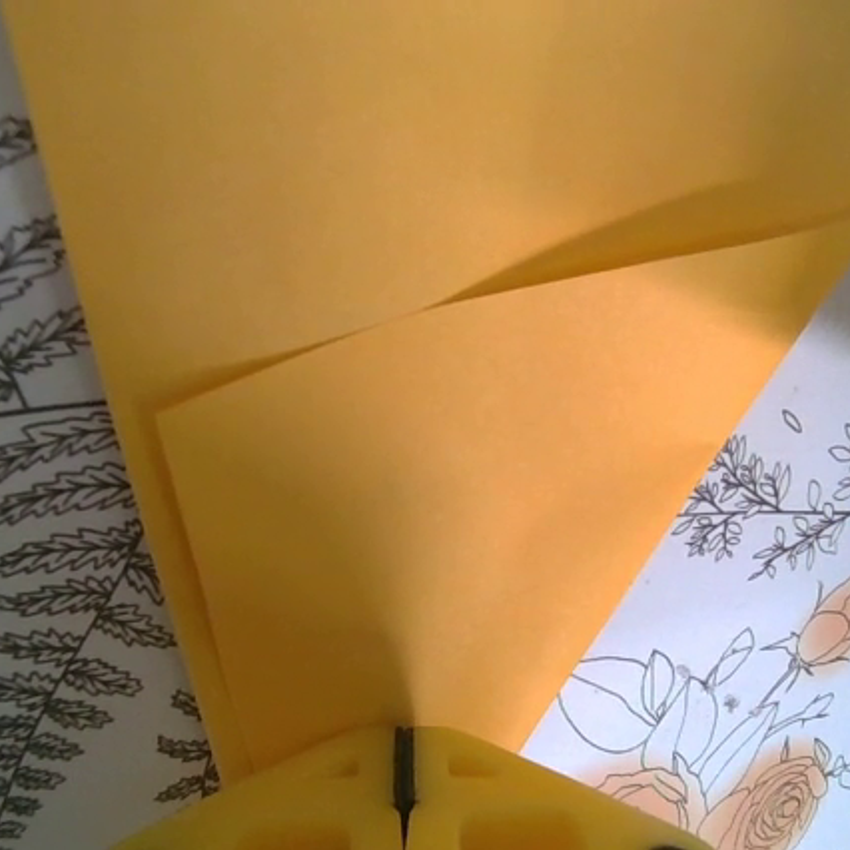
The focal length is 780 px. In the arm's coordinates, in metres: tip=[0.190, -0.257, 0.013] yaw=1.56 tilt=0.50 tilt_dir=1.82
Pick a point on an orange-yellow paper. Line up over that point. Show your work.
Orange-yellow paper: at (445, 278)
Spot straight below the gripper: (395, 756)
Offset right in the picture ~ 0.005 m
Offset up in the picture ~ 0.056 m
Picture right, in the arm's axes = (cos(yaw), sin(yaw)) = (cos(1.56), sin(1.56)) = (0.011, 1.000)
Picture up, in the arm's axes = (-sin(yaw), cos(yaw)) = (-1.000, 0.011)
Move = offset right * picture right + offset up * picture up = 0.005 * (0.011, 1.000) + 0.056 * (-1.000, 0.011) = (-0.056, 0.006) m
New position = tip + move = (0.190, -0.257) + (-0.056, 0.006) = (0.134, -0.251) m
Length of the move = sqrt((-0.056)**2 + 0.006**2) = 0.056 m
Already lined up (within 0.02 m)? 0.056 >= 0.02, so no
